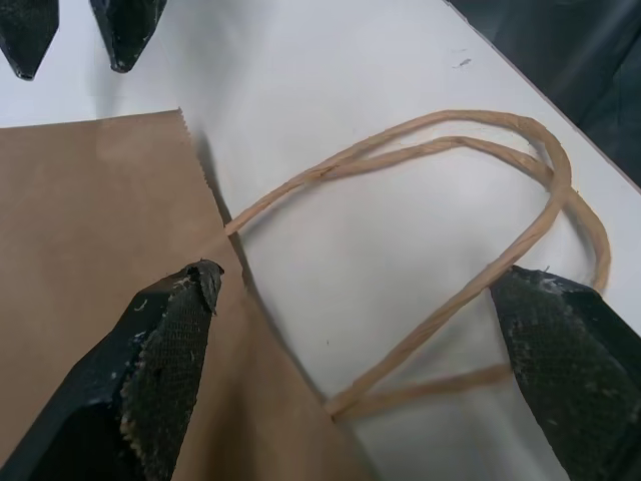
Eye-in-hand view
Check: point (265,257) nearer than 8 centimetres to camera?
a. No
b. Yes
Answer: a
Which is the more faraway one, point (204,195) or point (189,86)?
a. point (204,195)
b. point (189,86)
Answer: b
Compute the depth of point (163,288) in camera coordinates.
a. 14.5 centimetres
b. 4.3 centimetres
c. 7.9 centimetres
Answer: c
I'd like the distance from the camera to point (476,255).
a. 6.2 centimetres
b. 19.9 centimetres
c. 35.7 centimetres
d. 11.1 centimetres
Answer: d
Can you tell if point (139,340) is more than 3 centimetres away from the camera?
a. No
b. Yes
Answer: b
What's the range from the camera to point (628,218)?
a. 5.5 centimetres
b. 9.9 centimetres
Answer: b
